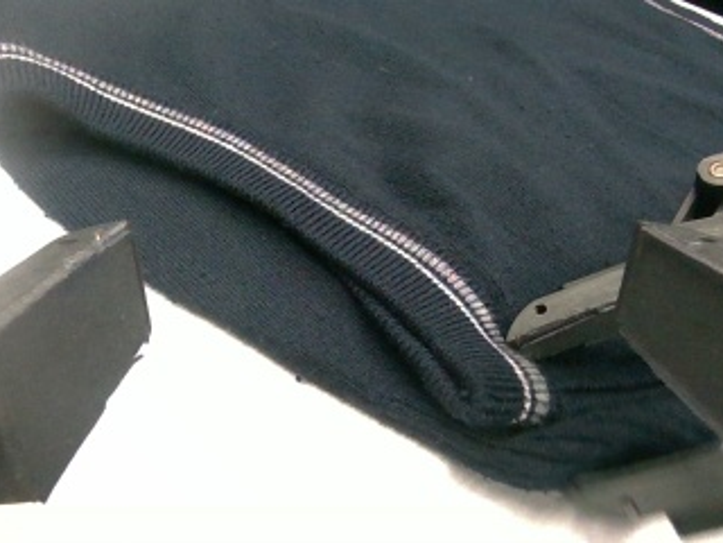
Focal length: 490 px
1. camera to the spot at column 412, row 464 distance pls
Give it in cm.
It's 12 centimeters away.
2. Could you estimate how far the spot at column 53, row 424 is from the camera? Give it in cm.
Maybe 6 centimeters.
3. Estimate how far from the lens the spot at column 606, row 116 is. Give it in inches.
It's about 9 inches away.
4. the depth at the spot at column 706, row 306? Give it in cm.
Close to 6 centimeters.
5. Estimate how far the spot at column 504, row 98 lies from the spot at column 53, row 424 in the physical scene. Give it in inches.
Best guess: 9 inches.
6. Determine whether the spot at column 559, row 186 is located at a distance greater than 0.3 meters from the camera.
No
